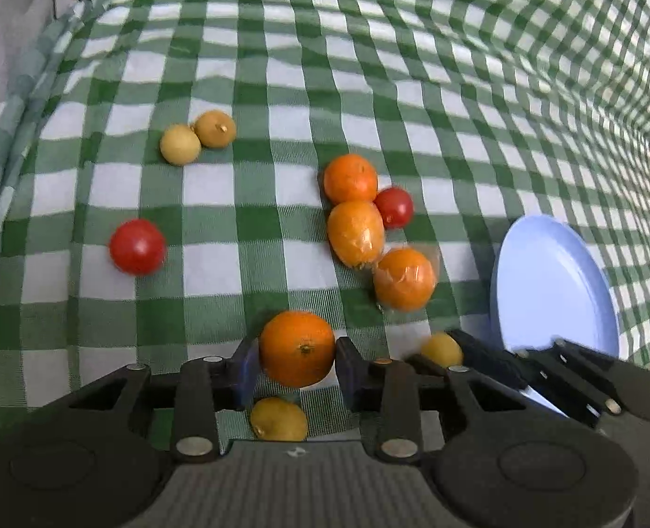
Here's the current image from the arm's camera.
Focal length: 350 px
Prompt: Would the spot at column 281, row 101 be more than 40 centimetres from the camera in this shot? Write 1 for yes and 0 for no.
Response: 0

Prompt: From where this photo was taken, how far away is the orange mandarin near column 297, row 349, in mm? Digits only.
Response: 139

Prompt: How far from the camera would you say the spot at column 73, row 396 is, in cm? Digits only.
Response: 6.6

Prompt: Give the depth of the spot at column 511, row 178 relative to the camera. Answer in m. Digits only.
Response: 0.312

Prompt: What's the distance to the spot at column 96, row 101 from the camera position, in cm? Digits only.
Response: 19.6

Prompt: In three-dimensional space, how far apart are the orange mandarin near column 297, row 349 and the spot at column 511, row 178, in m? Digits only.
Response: 0.291

